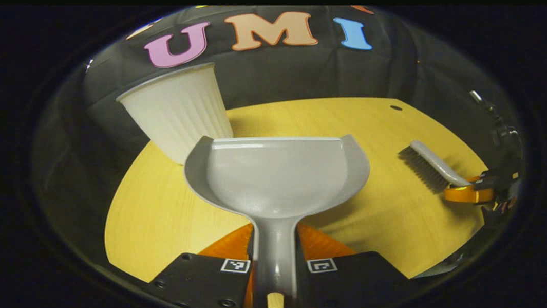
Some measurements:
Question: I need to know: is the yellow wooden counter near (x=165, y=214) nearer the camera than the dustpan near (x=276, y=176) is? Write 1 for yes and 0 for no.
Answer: 0

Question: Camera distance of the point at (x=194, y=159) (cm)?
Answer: Depth: 16.9 centimetres.

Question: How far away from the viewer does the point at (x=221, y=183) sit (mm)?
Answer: The camera is 170 millimetres from the point at (x=221, y=183).

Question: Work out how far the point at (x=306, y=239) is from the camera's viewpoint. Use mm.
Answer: 98 millimetres from the camera.

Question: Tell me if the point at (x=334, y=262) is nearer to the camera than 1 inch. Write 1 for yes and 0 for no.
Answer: 0

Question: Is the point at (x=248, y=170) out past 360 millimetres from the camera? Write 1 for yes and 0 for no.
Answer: 0

